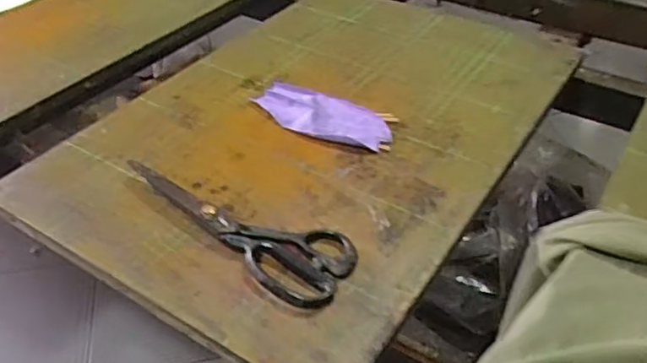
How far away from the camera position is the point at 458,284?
1.249 metres

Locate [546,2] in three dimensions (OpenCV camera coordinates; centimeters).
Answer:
(33.3, -26.6, 89.7)

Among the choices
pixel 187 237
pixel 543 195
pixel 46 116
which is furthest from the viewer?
pixel 543 195

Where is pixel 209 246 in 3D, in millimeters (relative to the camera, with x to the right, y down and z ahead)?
(-97, 55, 510)

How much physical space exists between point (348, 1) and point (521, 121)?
399 mm

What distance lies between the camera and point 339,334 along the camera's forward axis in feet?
1.462

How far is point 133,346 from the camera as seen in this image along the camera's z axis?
1547mm

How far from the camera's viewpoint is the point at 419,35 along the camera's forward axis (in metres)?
0.830

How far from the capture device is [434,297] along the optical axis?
49.19 inches

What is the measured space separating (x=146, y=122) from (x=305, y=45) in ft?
0.837

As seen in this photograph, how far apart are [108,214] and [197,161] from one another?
10.6 centimetres

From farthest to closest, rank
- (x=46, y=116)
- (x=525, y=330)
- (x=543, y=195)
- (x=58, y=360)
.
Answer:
(x=58, y=360), (x=543, y=195), (x=46, y=116), (x=525, y=330)

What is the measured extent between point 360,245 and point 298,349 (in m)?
0.115

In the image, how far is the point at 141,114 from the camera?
675mm

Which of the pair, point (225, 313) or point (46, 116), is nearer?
point (225, 313)

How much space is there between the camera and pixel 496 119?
668 mm

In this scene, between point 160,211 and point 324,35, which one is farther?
point 324,35

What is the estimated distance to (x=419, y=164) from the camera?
606mm

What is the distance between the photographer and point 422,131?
0.652 meters

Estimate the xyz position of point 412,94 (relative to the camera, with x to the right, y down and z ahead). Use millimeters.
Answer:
(106, -103, 715)

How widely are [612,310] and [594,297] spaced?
0.015m

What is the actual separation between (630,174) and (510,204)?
2.518 feet

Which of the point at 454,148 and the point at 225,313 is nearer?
the point at 225,313
